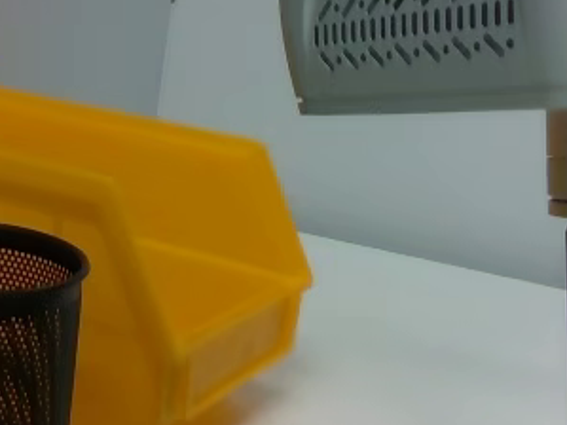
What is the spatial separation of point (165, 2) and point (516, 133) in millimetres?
293

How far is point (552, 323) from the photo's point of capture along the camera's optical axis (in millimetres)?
753

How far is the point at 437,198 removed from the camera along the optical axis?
89.4 cm

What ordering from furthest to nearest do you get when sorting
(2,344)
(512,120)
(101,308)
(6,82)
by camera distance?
1. (512,120)
2. (6,82)
3. (101,308)
4. (2,344)

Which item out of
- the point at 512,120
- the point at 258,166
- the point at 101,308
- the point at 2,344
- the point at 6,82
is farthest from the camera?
the point at 512,120

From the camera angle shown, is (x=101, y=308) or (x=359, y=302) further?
(x=359, y=302)

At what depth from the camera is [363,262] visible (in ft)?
2.745

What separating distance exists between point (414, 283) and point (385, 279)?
1.9cm

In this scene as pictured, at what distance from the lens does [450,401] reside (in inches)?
23.58

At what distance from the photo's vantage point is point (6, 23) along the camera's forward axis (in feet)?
2.312

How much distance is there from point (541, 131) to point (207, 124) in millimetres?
261

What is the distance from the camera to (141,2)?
0.885 metres

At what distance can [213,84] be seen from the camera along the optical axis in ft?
3.066

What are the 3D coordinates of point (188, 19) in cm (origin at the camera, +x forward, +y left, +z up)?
(93.0, 7.6, 15.7)

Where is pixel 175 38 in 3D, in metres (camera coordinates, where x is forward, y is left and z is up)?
(0.938, 0.088, 0.142)

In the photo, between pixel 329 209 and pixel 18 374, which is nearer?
pixel 18 374

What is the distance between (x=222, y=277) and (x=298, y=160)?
0.375 metres

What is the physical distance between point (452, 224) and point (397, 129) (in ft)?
0.272

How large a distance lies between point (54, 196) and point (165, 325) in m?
0.066

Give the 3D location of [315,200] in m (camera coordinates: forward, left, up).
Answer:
(0.925, -0.026, 0.010)

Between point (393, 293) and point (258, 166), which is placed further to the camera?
point (393, 293)

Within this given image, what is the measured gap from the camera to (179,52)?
36.95 inches

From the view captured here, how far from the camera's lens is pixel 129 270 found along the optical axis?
0.432m
